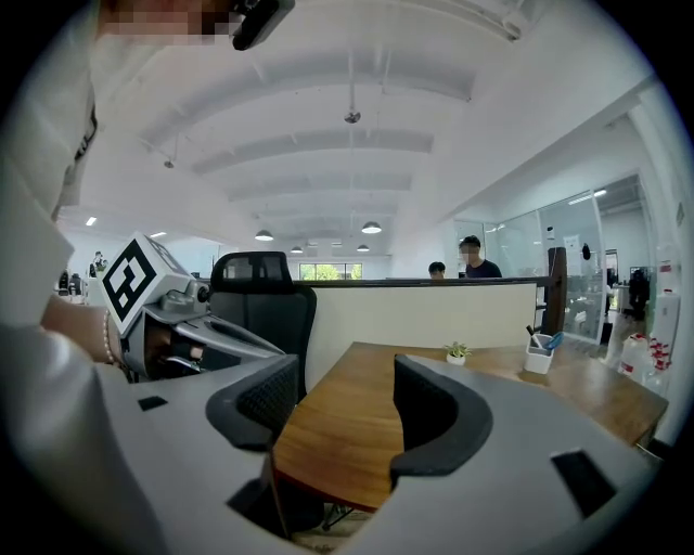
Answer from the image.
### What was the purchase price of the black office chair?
The price of the chair cannot be determined from the photo.

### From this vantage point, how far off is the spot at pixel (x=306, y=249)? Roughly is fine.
6.1 m

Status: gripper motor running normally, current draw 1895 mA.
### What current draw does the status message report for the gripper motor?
1895 mA.

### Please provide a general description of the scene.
The photo shows a bright office with a white ceiling, hanging lamps and glass partitions, seen through a wide-angle lens. A wooden desk with a few small items and a black office chair stand beyond the gripper's jaws. Two people are visible behind a low partition, and part of another person appears at the left edge.

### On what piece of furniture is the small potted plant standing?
On the wooden desk.

